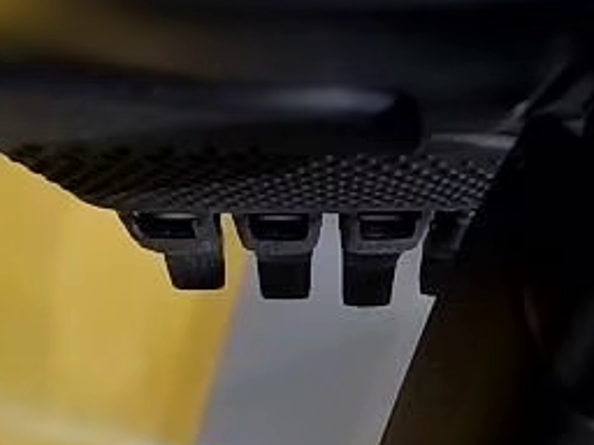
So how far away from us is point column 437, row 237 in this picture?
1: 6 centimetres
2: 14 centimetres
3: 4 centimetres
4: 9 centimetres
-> 2
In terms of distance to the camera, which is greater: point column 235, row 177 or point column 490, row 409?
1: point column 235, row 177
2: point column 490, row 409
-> 1
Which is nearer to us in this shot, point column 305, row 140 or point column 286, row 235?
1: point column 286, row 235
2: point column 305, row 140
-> 2
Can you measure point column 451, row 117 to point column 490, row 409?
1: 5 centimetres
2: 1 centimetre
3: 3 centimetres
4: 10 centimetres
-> 3
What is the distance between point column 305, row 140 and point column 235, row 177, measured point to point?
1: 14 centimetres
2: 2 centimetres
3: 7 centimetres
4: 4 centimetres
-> 2
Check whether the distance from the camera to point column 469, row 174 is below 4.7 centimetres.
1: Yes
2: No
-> 2
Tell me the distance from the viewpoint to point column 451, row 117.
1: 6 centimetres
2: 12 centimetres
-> 1
